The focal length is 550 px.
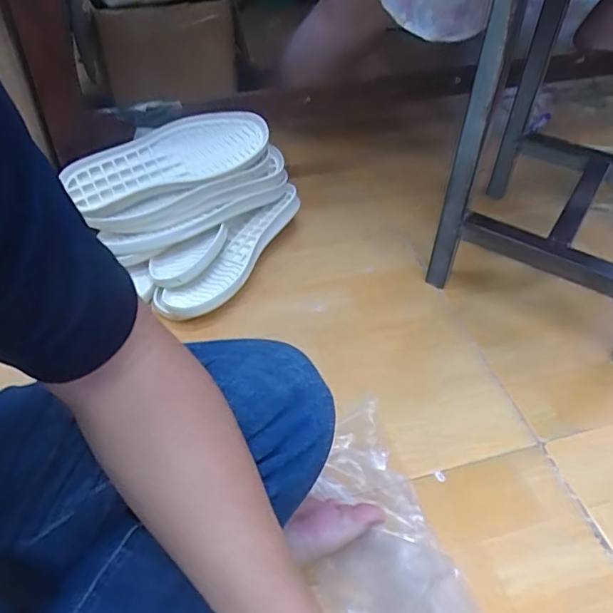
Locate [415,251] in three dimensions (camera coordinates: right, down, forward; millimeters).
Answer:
(178, -90, 890)

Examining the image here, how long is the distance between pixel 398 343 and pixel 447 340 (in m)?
0.069

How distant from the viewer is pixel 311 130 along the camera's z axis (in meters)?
1.087

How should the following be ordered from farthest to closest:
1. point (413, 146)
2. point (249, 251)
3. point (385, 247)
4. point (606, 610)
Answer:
point (413, 146)
point (385, 247)
point (249, 251)
point (606, 610)

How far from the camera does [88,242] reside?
306mm

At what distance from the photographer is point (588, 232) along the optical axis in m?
0.895

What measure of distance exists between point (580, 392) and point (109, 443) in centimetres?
57.1

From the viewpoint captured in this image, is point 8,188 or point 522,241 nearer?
point 8,188

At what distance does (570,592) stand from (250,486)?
36.9 cm

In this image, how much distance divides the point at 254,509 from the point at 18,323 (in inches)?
6.67

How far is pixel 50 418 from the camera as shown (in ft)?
1.317

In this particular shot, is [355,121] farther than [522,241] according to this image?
Yes

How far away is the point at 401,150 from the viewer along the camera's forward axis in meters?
1.107

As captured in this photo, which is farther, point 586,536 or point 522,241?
point 522,241

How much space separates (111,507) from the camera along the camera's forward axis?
0.391 metres

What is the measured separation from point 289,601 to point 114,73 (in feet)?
2.896

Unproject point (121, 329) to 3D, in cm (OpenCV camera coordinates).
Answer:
(-10.6, 1.3, 31.5)

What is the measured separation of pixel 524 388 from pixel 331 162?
24.29 inches

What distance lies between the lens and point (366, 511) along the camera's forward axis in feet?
1.664

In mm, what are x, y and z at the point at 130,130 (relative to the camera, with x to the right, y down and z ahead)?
(-247, -247, 769)

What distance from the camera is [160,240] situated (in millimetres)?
768

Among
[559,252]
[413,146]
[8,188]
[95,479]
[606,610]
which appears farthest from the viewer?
[413,146]

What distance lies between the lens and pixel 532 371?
69.6 centimetres
